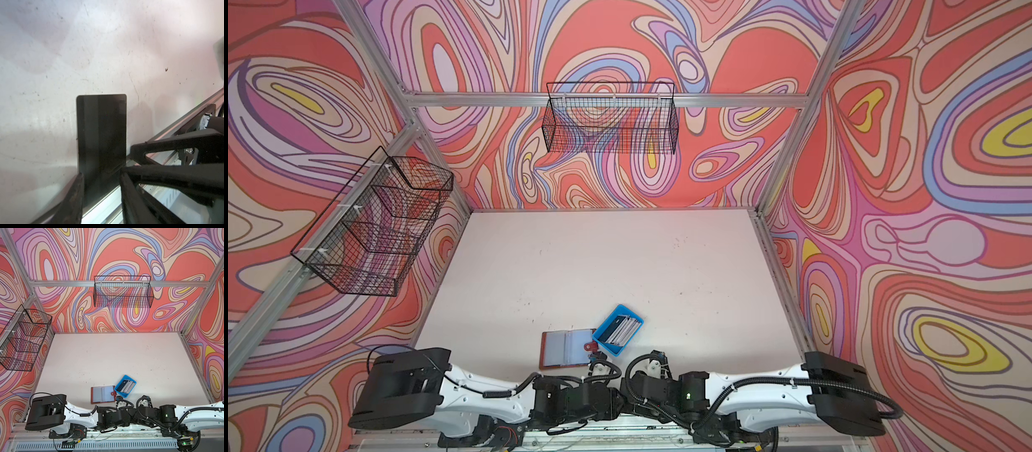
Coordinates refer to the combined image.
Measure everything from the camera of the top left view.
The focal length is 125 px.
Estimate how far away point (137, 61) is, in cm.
12.7
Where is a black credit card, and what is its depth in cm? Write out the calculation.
Location: (101, 135)
Edge pixels: (101, 94), (103, 198)
Size in the image = sqrt((103 - 101)^2 + (198 - 94)^2) = 104 px
Actual size ≈ 8.9 cm
Depth = focal length * actual size / size in the image = 125 * 8.9 / 104 = 10.7 cm
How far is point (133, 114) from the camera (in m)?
0.131
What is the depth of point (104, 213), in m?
0.120
